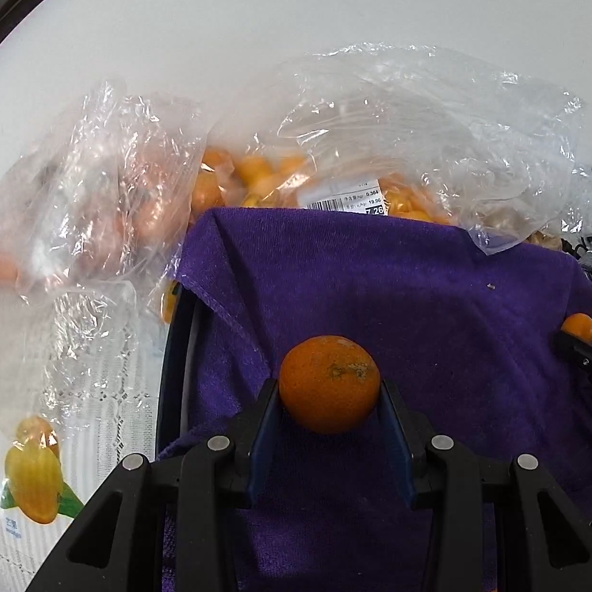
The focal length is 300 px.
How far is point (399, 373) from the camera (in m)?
0.15
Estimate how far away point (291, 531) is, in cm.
9.6
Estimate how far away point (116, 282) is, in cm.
13.2
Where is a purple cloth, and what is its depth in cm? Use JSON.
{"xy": [452, 322], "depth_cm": 17.5}
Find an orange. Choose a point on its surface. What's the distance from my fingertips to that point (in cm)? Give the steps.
Where the fingertips would meet: pixel (328, 389), depth ≈ 13.1 cm
Orange: pixel (327, 378), depth ≈ 10.3 cm
Ahead = object depth − fingertip depth = 10.3 − 13.1 = -2.8 cm
Right of the fingertips ≈ 0.0 cm
Down from the fingertips ≈ -1.1 cm
Distance = √(ahead² + right² + down²) = √((-2.8)² + 0.0² + (-1.1)²) = 3.0 cm
